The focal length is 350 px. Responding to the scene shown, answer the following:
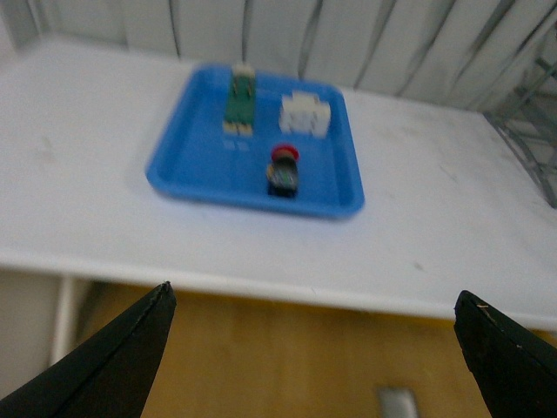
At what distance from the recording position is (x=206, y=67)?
585 millimetres

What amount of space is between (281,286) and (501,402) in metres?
0.29

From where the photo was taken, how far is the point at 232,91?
542 mm

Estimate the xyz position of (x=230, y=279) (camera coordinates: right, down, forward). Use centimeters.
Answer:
(-5.0, 6.8, 36.0)

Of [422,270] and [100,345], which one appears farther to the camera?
[422,270]

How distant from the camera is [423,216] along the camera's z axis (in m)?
0.48

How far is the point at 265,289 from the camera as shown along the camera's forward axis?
363mm

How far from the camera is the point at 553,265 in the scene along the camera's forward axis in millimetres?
465

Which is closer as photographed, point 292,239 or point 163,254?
point 163,254

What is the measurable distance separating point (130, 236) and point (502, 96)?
72.7cm

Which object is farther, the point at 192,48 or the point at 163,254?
the point at 192,48

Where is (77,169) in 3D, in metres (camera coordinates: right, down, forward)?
(-0.247, -0.055, 0.423)

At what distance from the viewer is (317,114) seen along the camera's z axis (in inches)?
21.10

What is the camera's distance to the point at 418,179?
1.756 ft

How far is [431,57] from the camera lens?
63.0 cm

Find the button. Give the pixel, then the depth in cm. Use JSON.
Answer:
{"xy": [285, 152], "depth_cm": 46.1}

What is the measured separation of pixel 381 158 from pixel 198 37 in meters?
0.39

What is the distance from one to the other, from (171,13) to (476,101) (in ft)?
1.99
